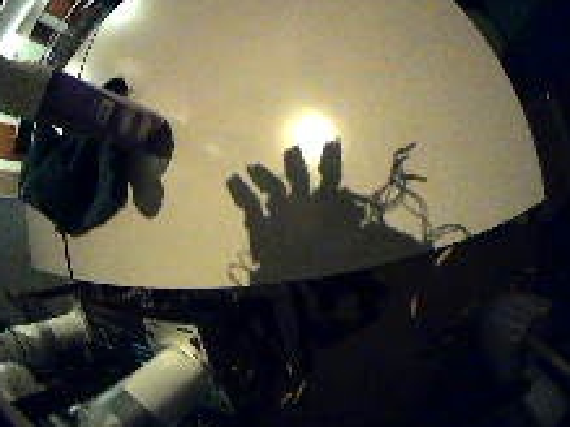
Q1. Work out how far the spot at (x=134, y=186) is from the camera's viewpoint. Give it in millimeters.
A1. 221 mm

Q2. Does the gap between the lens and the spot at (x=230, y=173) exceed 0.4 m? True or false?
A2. false

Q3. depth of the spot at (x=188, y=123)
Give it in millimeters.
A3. 198 mm

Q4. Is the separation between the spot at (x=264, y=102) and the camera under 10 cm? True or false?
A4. false

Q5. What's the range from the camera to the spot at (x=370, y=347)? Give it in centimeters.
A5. 89.8 cm

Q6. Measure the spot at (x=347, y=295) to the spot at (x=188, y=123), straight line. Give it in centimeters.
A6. 97.9 cm

